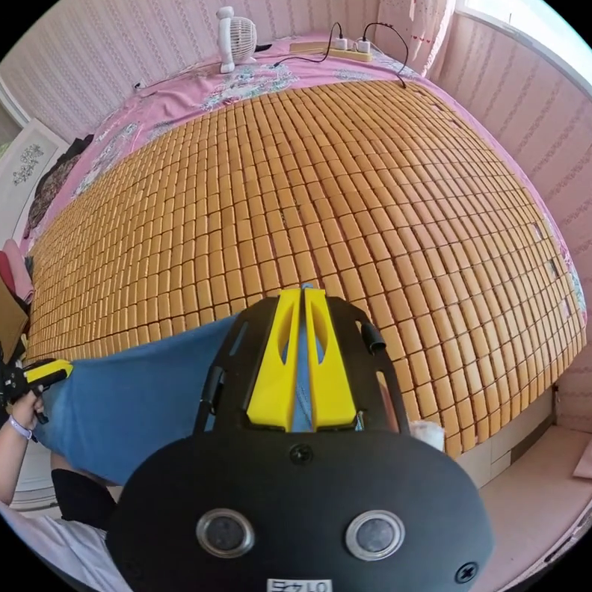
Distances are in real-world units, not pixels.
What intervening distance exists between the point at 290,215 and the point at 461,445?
15.06 inches

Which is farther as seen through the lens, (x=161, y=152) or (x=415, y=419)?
(x=161, y=152)

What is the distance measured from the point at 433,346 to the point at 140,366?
39.1 cm

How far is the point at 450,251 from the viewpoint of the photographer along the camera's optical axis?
9.23 inches

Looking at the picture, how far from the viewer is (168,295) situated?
27.3cm

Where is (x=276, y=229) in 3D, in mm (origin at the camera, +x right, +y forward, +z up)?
(-26, 275, 91)

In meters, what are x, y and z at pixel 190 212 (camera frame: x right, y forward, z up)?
(-0.178, 0.310, 0.138)

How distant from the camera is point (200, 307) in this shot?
261mm

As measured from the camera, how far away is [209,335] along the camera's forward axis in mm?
247

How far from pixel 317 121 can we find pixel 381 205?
248mm

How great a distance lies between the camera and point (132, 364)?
0.250 metres

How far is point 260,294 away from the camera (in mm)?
256

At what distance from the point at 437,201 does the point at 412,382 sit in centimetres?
26.3

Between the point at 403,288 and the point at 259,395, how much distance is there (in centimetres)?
22.3

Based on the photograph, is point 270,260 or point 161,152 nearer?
point 270,260

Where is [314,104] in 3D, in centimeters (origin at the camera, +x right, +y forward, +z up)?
(4.0, 35.8, 43.9)

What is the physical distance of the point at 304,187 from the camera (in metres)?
0.290

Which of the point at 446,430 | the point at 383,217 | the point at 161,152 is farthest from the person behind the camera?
the point at 161,152

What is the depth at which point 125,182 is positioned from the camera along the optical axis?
37.9 centimetres

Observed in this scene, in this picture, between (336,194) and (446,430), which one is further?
(336,194)

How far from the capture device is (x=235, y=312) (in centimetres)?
25.2

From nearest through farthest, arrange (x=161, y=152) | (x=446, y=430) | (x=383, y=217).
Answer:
(x=446, y=430) → (x=383, y=217) → (x=161, y=152)

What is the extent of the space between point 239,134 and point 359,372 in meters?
0.482
